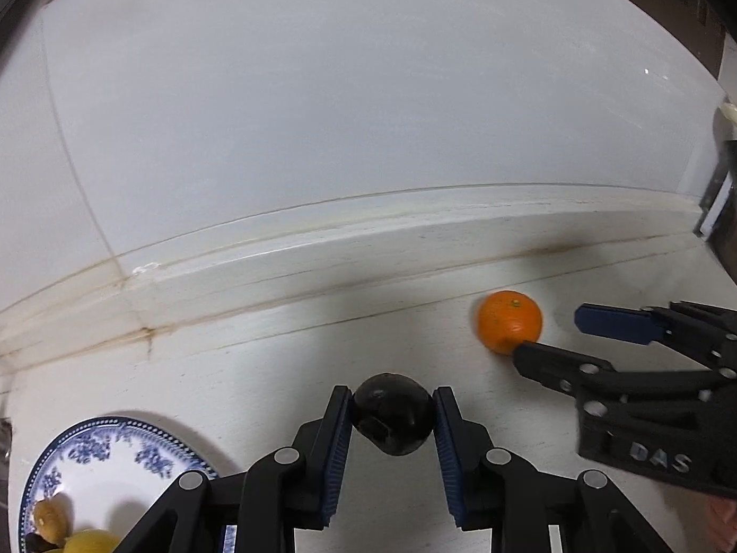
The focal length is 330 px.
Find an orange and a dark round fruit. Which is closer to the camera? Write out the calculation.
Orange: pixel (510, 322), depth ≈ 18.0 cm
Dark round fruit: pixel (393, 422), depth ≈ 10.5 cm
Compare the depths: 10.5 < 18.0
Closer: dark round fruit
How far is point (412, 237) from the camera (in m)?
0.22
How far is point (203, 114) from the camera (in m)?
0.12
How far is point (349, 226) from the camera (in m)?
0.20
